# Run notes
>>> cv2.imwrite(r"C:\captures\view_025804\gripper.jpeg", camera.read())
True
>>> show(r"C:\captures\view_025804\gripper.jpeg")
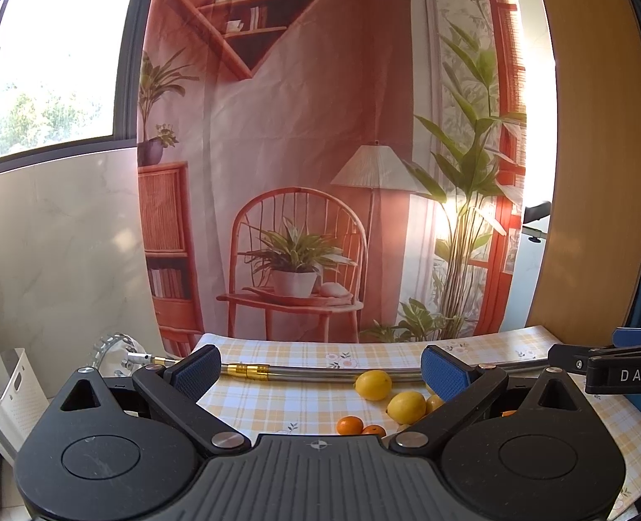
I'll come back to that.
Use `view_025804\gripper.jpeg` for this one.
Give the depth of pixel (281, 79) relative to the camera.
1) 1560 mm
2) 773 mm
2
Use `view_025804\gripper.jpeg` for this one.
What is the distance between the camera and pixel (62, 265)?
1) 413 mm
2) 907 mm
2
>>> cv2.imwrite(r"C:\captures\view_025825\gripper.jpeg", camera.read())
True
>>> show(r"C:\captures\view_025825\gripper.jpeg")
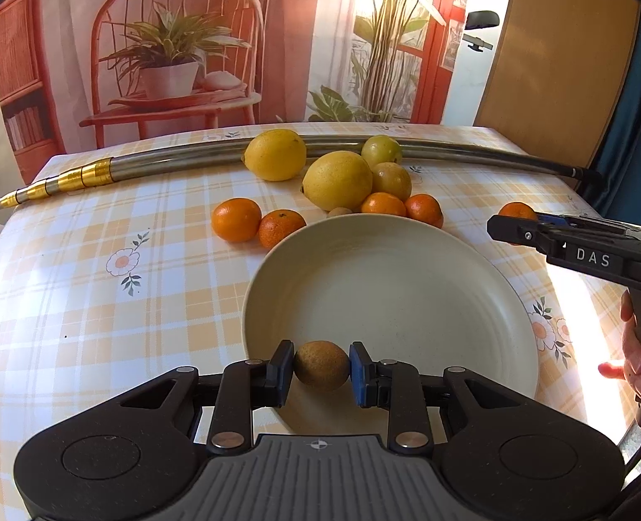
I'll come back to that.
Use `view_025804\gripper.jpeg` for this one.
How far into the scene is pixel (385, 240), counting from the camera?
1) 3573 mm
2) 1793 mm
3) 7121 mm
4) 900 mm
4
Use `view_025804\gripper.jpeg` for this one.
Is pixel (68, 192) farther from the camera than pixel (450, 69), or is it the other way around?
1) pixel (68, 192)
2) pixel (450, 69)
1
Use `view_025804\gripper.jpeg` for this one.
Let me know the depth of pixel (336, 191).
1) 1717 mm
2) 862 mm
2
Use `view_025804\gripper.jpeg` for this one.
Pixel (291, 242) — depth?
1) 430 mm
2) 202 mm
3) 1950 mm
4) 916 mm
4
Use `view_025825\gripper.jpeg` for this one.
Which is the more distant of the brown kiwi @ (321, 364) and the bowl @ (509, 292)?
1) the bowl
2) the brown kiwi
1
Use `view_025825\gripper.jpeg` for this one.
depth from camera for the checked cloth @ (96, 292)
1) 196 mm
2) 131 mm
1
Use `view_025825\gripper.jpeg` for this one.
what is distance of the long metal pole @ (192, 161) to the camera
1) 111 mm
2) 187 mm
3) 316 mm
3
